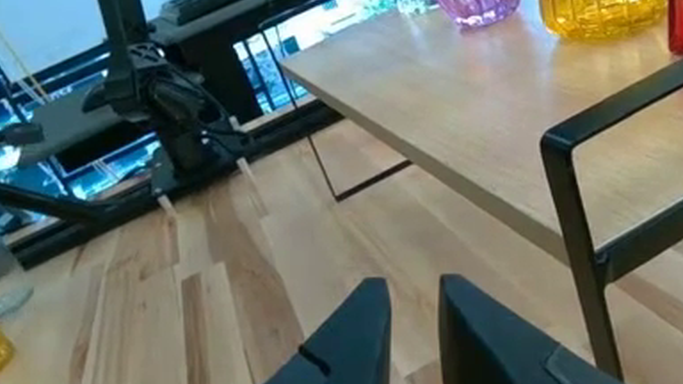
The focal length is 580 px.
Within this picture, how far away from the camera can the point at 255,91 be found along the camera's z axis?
45.19 inches

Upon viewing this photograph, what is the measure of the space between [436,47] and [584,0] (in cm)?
11.0

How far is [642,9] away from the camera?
0.839ft

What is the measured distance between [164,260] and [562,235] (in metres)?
0.51

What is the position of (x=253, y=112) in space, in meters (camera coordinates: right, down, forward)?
(-0.175, -0.158, 1.160)

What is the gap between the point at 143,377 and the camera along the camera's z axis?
1.413ft

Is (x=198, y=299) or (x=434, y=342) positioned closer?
(x=434, y=342)

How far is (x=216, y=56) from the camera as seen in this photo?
109.6cm

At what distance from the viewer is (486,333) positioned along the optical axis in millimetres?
78

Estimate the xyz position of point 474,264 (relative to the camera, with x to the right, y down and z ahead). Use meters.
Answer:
(0.093, 0.051, 0.401)

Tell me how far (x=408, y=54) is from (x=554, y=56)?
0.12m

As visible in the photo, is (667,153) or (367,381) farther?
(667,153)

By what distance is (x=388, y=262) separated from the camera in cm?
44.2

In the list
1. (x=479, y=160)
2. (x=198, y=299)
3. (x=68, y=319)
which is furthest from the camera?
(x=68, y=319)

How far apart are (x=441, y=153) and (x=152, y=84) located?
540mm

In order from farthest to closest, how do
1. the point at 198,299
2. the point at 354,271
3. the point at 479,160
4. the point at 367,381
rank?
1. the point at 198,299
2. the point at 354,271
3. the point at 479,160
4. the point at 367,381

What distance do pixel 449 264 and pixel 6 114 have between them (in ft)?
11.16

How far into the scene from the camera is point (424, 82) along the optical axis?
311mm

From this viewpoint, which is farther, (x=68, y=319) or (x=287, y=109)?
(x=287, y=109)

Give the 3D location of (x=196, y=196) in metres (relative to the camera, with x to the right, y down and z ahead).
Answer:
(-0.180, 0.006, 0.724)

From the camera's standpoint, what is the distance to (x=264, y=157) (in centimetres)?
75.7

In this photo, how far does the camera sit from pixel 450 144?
231 millimetres
